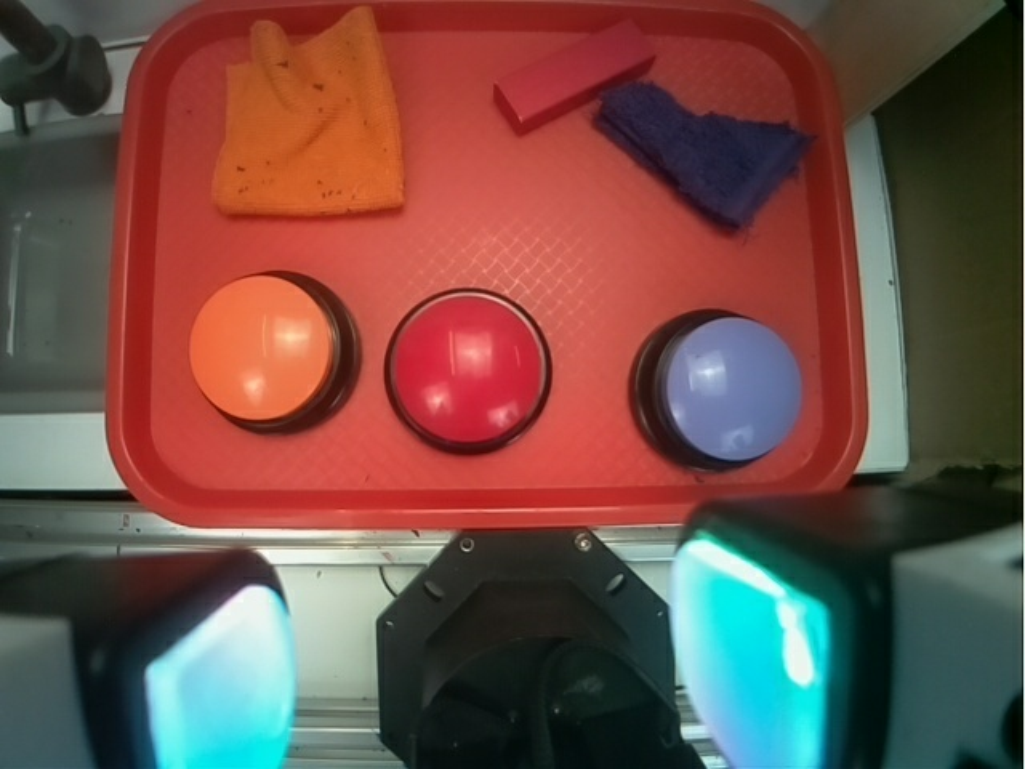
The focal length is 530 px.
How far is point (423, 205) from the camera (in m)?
0.291
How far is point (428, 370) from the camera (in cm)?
25.7
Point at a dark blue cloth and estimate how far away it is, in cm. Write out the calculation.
Location: (707, 146)
Endpoints: (605, 92), (777, 188)
Size in pixels = sqrt((777 - 605)**2 + (188 - 92)**2) = 197 px
Physical size ~ 11.1 cm
Depth = focal length * physical size / size in pixels = 530 * 11.1 / 197 = 29.9 cm
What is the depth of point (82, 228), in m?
0.293
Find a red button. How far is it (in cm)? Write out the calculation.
Location: (466, 369)
Endpoints: (411, 314), (525, 428)
Size in pixels = sqrt((525 - 411)**2 + (428 - 314)**2) = 161 px
Physical size ~ 8.1 cm
Depth = focal length * physical size / size in pixels = 530 * 8.1 / 161 = 26.7 cm
